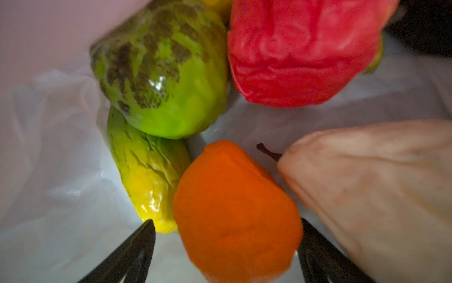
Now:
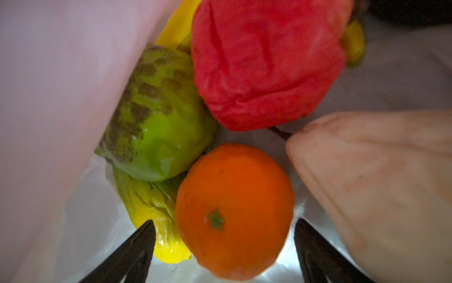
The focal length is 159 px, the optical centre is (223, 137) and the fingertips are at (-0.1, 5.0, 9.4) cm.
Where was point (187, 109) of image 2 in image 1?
[220, 64]
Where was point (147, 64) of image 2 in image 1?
[188, 5]
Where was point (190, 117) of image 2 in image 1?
[222, 72]
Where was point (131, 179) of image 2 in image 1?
[129, 138]
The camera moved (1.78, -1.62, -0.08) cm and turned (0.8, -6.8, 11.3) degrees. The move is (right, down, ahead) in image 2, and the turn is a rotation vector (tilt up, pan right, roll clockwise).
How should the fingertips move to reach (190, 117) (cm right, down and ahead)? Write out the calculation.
In image 1: (222, 72)
Lens distortion: small, but non-square pixels can throw off triangulation
Estimated depth ≈ 8.5 cm
Right of the camera = (x − centre x) × depth ÷ focal length = (190 − 223) × 8.5 ÷ 159 = -1.8 cm
Down from the camera = (y − centre y) × depth ÷ focal length = (117 − 137) × 8.5 ÷ 159 = -1.1 cm
From the fingertips = (right, down, depth) − fingertips = (-1.8, -1.1, 8.5) − (-0.1, 5.0, 9.4) = (-1.7, -6.1, -0.9) cm
Is that point where the fingertips would close? no
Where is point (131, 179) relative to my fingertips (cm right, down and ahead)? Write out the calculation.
In image 1: (129, 138)
Lens distortion: small
Corrected for the turn = (129, 138) rotated by (-0.8, 6.8, -11.3) degrees = (155, 156)
Shift in x = 155 − 131 = 24 px
Pixels from centre = 155 − 223 = -68 px
Depth = (focal length × move right − pixels from centre × move ahead) ÷ shift = (159 × 1.78 − (-68) × (-0.08)) ÷ 24 = (283.02 − 5.44) ÷ 24 = 277.58 ÷ 24 = 11.6 cm
Right of the camera ≈ -6.7 cm
Down from the camera ≈ 2.9 cm
From the fingertips = (right, down, depth) − fingertips = (-6.7, 2.9, 11.6) − (-0.1, 5.0, 9.4) = (-6.6, -2.1, 2.2) cm
Is that point where the fingertips would close? no
